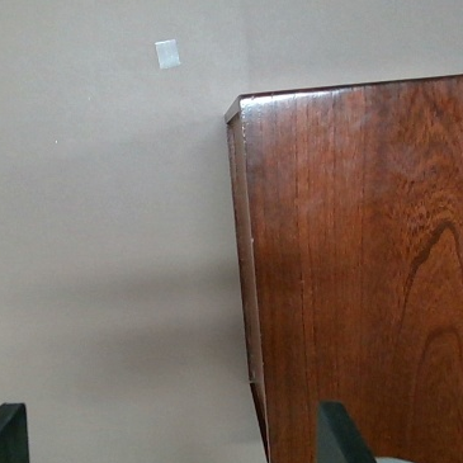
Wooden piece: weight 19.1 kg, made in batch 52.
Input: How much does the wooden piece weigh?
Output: The wooden piece weighs 19.1 kg.
Input: Quick one: depth of the point near x=402, y=275? No need to be exact. Write numbers in words.
Output: forty centimetres
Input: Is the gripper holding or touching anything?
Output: It doesn't appear to be holding anything.
Input: Sideways adjustment for the point near x=402, y=275? No need to be exact. Write numbers in words.
Output: seventeen centimetres to the right
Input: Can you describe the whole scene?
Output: A glossy reddish-brown wooden piece with visible grain fills much of the right side, set against a plain grey-beige surface. A small pale square is on that surface at the upper left. Two dark gripper fingers reach in from the bottom edge.
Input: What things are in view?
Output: A glossy wooden piece, a plain grey-beige surface, a small pale square, two dark gripper fingers and a bit of something pale at the bottom edge.
